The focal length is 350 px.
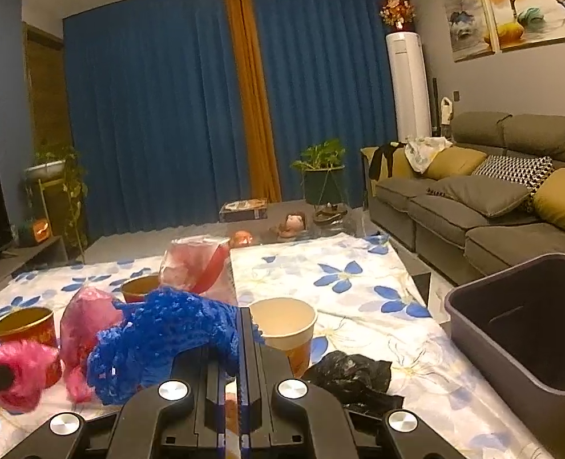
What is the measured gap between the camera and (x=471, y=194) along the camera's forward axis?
5.570 ft

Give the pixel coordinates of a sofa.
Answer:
(545, 200)

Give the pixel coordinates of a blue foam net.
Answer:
[157, 342]

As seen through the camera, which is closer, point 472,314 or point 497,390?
point 497,390

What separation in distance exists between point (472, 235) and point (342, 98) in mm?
2178

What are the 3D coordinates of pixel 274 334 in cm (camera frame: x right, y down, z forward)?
(-0.6, 9.4, 31.0)

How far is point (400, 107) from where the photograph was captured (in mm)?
3094

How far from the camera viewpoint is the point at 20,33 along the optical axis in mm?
1879

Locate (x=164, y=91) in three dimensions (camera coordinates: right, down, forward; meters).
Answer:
(-1.058, -1.292, 2.968)

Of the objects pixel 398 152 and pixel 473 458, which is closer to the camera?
pixel 473 458

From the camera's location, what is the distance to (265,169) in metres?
3.27

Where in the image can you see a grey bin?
(557,325)

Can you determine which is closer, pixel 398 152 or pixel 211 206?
pixel 398 152

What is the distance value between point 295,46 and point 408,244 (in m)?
2.09

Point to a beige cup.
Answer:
[283,325]

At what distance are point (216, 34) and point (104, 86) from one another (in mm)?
1178

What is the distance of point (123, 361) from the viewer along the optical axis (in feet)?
0.32

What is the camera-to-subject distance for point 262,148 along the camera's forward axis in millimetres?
3218

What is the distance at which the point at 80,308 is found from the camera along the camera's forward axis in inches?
13.26

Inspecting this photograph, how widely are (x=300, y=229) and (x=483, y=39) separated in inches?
87.69

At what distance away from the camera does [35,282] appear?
0.61 meters
